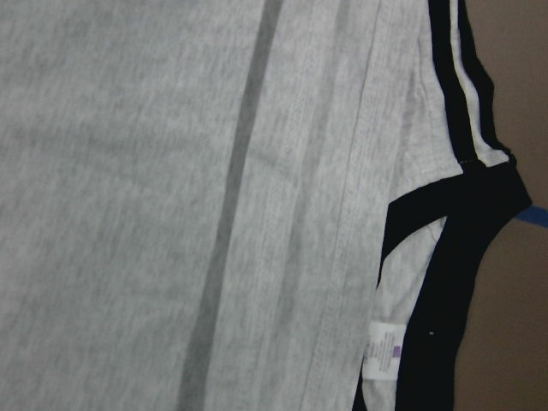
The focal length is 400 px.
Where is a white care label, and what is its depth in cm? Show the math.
Pixel: (385, 342)
Edges: (378, 379), (388, 323)
Size in pixels = √((388 − 378)² + (379 − 323)²) = 57 px
Actual size ≈ 2.6 cm
Depth = focal length × actual size ÷ size in pixels = 400 × 2.6 ÷ 57 = 18.2 cm
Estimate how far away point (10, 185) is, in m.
0.149
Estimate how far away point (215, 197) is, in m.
0.169
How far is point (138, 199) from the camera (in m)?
0.161
